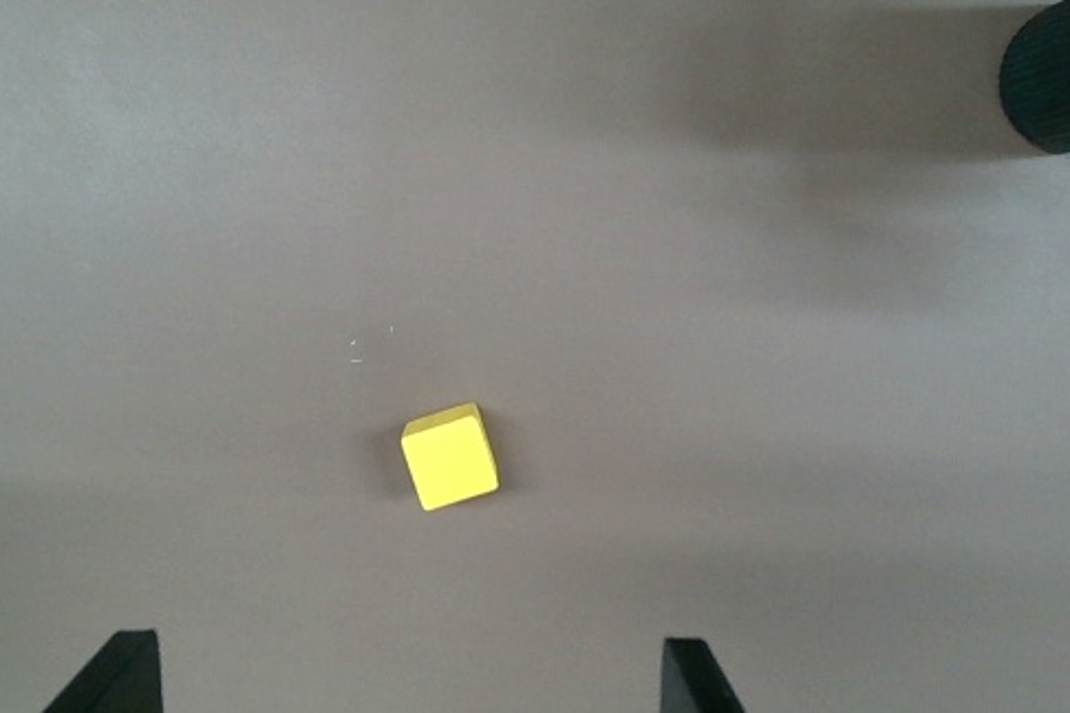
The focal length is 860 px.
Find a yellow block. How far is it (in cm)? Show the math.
Location: (448, 444)
Endpoints: (411, 468), (489, 444)
Apparent size = √((489 - 411)² + (468 - 444)²) = 82 px
Actual size ≈ 5.0 cm
Depth = focal length × actual size / apparent size = 860 × 5.0 / 82 = 52.4 cm
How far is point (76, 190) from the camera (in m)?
0.56
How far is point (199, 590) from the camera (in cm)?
59.1
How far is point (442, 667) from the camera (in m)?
0.60
